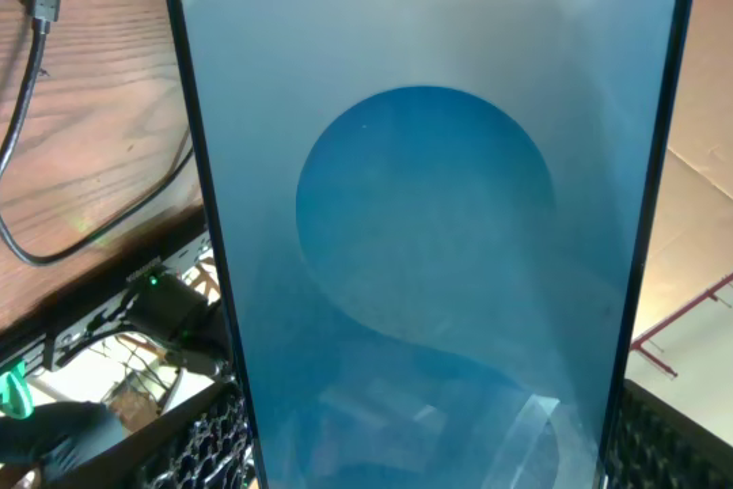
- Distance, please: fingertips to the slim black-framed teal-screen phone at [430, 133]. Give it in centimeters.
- 5.7 centimeters
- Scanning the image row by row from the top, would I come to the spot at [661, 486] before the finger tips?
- no
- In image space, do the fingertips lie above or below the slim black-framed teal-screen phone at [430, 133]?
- below
